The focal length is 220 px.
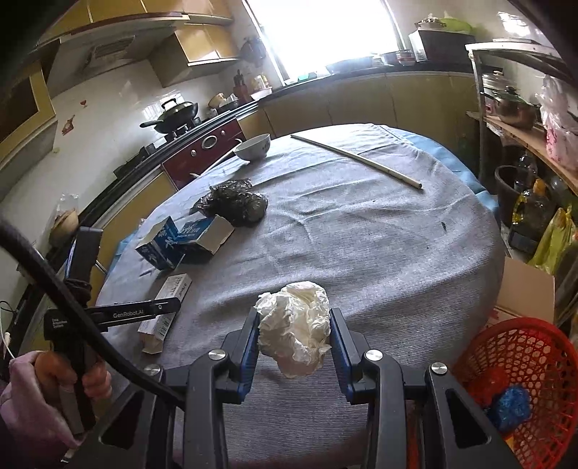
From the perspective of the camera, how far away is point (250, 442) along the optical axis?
0.402 ft

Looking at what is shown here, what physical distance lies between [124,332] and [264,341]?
1.046 feet

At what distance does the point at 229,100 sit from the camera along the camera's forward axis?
4.681 feet

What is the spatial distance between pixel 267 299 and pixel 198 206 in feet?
0.905

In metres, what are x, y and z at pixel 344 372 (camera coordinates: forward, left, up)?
(0.074, -0.020, -0.045)

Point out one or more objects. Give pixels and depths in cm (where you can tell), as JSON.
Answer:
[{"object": "long thin stick", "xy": [358, 158], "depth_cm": 37.5}, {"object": "white bowl", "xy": [253, 146], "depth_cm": 54.1}, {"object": "red mesh basket", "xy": [517, 368]}, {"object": "crumpled white tissue", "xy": [296, 325], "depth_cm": 10.4}]

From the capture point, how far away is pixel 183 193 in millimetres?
673

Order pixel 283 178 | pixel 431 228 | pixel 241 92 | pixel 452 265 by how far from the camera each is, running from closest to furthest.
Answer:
pixel 452 265, pixel 431 228, pixel 283 178, pixel 241 92

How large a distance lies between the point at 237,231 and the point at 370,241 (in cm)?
20.4

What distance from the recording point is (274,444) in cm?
11.8

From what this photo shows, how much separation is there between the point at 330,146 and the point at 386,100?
3.275 feet

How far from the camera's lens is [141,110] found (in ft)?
3.200

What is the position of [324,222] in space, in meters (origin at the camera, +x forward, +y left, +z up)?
(0.278, -0.040, 0.040)

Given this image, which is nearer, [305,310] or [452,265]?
[305,310]

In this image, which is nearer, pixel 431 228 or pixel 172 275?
pixel 431 228

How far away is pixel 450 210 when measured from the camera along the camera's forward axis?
0.661ft

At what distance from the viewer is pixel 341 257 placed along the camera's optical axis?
22.7 cm

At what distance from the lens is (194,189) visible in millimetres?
641
